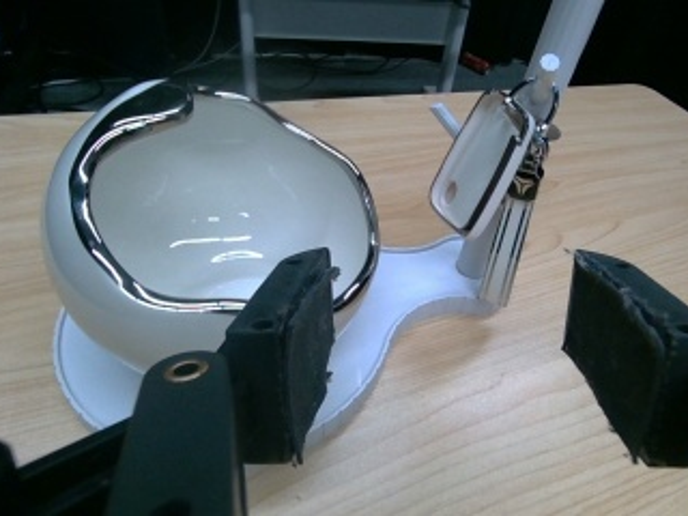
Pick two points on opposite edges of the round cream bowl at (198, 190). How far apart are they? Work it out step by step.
Physical size: about 13.1 cm
Opposite edges: (45, 246), (363, 183)
Apparent size = sqrt((363 - 45)^2 + (246 - 183)^2) = 324 px
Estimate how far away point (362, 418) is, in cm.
23.4
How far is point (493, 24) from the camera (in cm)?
220.6
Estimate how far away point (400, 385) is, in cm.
25.1
